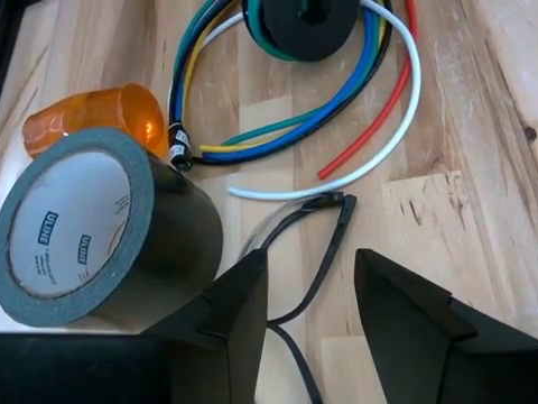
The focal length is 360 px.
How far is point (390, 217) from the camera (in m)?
0.202
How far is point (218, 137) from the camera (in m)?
0.261
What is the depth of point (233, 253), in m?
0.226
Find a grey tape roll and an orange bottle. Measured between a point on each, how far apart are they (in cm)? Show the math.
Grey tape roll: at (91, 242), depth: about 23.8 cm
Orange bottle: at (91, 112), depth: about 24.5 cm
Difference across the image: about 8.8 cm
Depth difference = 24.5 - 23.8 = 0.7 cm
Total distance = sqrt(difference across the image^2 + depth difference^2) = sqrt(8.8^2 + 0.7^2) = 8.8 cm
